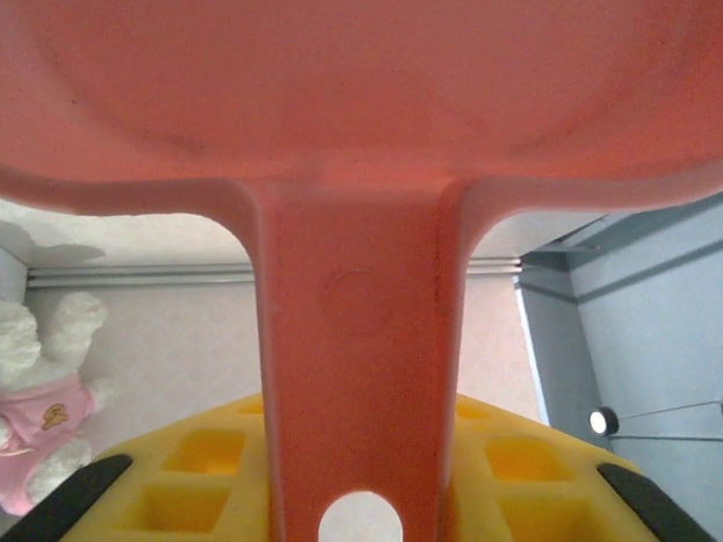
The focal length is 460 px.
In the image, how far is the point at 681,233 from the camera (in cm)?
252.1

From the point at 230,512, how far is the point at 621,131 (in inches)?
3.49

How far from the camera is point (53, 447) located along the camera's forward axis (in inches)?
24.65

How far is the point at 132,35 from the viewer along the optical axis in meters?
0.08

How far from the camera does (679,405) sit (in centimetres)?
249.6

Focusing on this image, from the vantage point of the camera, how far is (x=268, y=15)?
0.266ft

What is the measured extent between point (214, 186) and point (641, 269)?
10.315 feet

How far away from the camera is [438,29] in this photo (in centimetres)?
8.2

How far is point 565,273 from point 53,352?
9.869 feet

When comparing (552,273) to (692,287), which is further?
(552,273)

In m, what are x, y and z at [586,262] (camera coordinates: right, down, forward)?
(1.508, -0.054, 3.028)

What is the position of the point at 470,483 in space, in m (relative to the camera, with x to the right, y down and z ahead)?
(0.016, 0.031, 0.067)

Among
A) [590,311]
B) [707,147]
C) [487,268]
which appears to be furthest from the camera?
[590,311]

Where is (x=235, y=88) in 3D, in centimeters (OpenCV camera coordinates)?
(-2.4, -3.4, 8.4)

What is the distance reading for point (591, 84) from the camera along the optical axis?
83mm

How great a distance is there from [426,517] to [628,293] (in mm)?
3162

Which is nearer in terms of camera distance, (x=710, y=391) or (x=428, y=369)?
(x=428, y=369)

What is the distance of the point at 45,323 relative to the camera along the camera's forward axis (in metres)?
0.70

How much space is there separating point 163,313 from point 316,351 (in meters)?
0.83

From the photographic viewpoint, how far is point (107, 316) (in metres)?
0.71

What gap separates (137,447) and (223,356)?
0.78m

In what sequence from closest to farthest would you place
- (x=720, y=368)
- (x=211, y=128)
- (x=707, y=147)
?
1. (x=707, y=147)
2. (x=211, y=128)
3. (x=720, y=368)

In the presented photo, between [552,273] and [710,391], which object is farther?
[552,273]
